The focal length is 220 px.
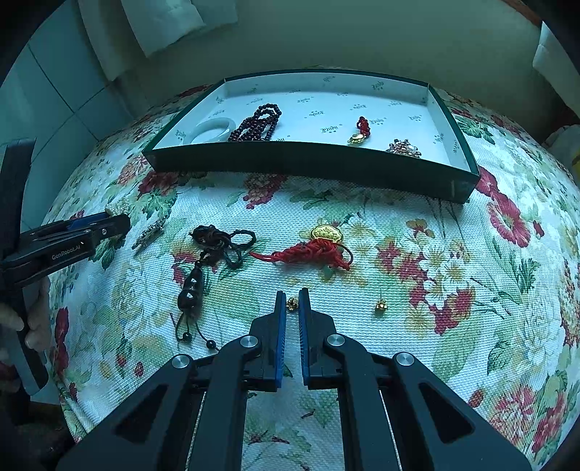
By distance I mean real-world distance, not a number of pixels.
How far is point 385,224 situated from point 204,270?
5.26 inches

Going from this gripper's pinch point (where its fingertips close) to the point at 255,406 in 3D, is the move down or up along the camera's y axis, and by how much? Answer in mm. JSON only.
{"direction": "down", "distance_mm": 57}

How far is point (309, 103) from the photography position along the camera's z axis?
255mm

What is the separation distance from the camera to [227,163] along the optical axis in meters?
0.191

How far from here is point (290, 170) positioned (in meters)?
0.181

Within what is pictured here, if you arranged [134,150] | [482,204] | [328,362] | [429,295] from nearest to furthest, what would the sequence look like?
[328,362] → [429,295] → [482,204] → [134,150]

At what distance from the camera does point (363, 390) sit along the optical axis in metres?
0.050

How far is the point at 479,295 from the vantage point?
110 millimetres

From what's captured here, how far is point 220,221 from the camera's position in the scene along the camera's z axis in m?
0.171

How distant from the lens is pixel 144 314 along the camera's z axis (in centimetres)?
13.7

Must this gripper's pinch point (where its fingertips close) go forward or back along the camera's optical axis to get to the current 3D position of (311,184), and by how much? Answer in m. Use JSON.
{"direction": "forward", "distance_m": 0.049}

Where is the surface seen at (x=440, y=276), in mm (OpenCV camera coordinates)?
(98, 23, 124)

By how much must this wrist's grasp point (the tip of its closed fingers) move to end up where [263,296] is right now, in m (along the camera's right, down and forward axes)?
(-0.019, -0.003, 0.006)

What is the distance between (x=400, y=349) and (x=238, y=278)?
0.365ft

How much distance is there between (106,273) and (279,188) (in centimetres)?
19.2

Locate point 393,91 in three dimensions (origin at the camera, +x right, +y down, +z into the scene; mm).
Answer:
(146, -222, 245)

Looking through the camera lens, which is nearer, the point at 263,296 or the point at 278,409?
the point at 278,409

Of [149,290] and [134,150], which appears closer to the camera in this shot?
[149,290]

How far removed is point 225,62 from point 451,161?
59.1cm

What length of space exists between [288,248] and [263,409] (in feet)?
0.345

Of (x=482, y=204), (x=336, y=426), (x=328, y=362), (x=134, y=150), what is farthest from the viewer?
(x=134, y=150)

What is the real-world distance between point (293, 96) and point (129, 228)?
0.904 feet

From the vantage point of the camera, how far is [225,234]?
5.91 inches

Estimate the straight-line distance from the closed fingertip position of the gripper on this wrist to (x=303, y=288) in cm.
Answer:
1.4

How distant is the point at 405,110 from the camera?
230 millimetres

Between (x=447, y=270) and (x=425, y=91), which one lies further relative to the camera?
(x=425, y=91)

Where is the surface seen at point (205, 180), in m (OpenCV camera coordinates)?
(-0.086, -0.062, 0.201)
